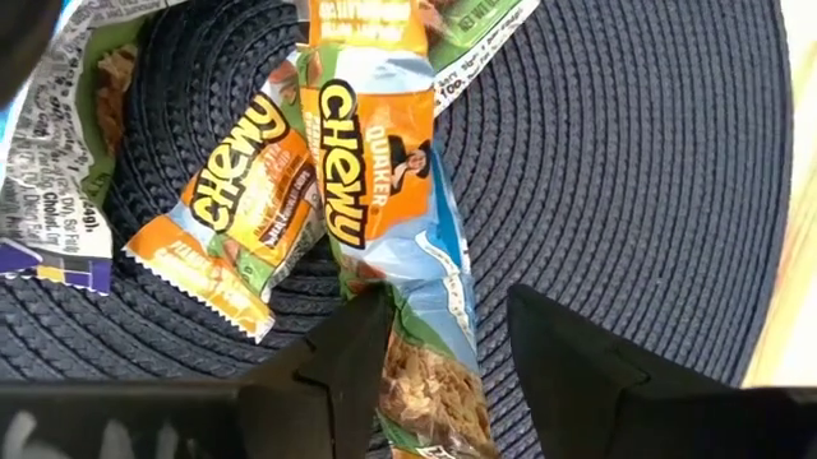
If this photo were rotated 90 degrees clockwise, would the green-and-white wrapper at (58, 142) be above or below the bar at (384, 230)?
above
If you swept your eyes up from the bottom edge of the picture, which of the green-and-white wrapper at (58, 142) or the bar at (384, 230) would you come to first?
the bar
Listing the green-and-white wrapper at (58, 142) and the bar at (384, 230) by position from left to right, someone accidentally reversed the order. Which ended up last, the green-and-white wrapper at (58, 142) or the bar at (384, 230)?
the green-and-white wrapper
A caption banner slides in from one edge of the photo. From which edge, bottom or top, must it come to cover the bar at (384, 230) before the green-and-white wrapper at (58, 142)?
bottom
